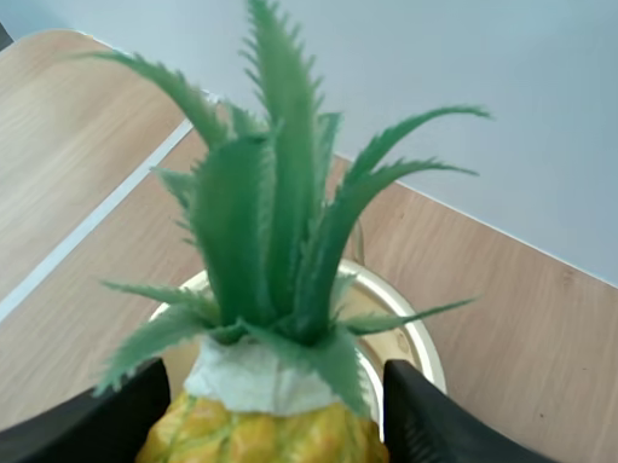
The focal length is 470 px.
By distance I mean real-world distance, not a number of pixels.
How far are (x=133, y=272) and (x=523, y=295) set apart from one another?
0.289 m

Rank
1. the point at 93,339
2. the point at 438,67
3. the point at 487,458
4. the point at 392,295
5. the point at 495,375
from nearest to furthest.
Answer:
the point at 487,458 → the point at 392,295 → the point at 438,67 → the point at 495,375 → the point at 93,339

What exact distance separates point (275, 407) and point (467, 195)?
0.301 m

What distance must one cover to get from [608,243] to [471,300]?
10.0 centimetres

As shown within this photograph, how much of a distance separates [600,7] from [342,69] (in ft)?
0.536

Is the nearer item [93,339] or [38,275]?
[93,339]

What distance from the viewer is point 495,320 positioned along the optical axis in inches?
12.81

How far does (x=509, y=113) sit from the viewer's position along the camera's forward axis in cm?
27.8

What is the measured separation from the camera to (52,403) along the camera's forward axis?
12.04 inches

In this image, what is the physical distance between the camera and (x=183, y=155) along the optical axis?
41.3cm

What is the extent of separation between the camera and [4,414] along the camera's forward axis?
0.303 metres

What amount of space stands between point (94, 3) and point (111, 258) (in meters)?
0.249

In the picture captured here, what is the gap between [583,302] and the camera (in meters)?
0.330

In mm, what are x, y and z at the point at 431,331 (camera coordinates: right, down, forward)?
(86, 70, 322)

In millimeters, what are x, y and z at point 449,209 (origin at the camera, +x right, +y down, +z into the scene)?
(114, -18, 376)

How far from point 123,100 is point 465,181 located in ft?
1.043

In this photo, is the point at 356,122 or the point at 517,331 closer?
the point at 517,331

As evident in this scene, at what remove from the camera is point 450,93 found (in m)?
0.293

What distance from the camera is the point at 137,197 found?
0.391m

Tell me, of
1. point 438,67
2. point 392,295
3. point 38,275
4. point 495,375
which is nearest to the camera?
point 392,295

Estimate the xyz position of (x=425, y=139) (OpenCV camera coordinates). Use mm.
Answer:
(84, -66, 337)

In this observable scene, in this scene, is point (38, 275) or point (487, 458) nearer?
point (487, 458)

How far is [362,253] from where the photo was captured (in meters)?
0.347
